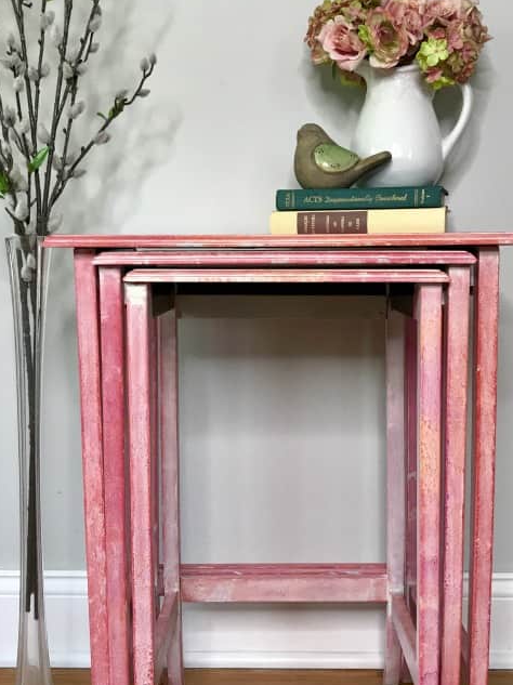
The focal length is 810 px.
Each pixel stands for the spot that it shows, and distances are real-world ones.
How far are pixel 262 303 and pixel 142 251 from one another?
44 centimetres

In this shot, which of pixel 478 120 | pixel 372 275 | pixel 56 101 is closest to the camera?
pixel 372 275

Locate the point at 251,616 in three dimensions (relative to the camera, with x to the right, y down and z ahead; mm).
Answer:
(-9, 506, 1515)

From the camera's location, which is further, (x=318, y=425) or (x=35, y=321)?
(x=318, y=425)

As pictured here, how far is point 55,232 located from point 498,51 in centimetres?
86

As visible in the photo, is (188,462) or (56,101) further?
(188,462)

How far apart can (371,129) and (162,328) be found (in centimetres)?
47

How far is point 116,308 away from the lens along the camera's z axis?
1.02 m

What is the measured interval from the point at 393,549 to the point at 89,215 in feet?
2.61

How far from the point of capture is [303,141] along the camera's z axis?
48.3 inches

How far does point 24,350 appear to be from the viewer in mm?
1147

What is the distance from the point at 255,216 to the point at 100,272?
1.71 feet

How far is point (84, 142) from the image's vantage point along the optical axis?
1.46 metres

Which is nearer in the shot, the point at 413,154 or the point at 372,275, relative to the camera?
the point at 372,275

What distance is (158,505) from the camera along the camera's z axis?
142 centimetres

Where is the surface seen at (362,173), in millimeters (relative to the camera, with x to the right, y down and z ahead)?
(157, -251, 1201)

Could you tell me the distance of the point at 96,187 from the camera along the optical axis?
146 centimetres

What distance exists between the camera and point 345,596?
1.37 meters

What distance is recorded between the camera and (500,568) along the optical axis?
4.94 ft

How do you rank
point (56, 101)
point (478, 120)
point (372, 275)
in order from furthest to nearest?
1. point (478, 120)
2. point (56, 101)
3. point (372, 275)

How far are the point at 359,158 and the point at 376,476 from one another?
59 cm

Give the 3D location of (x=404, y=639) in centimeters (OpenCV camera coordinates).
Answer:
(22, 45, 124)

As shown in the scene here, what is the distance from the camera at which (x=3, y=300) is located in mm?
1498
